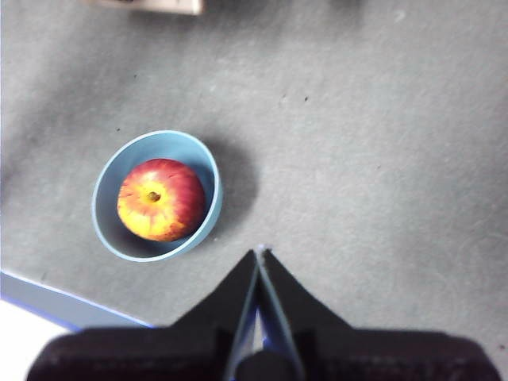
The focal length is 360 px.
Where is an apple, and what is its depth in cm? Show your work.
Location: (161, 194)
Endpoints: (117, 200), (204, 200)
Span in the image = 204 − 117 = 87 px
Real span ≈ 7.5 cm
Depth = focal length × real span / span in the image = 360 × 7.5 / 87 = 31.0 cm
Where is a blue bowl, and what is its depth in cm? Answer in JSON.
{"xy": [182, 147], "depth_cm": 35.1}
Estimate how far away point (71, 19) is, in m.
0.511
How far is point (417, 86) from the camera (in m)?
0.350
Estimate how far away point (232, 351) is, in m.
0.074
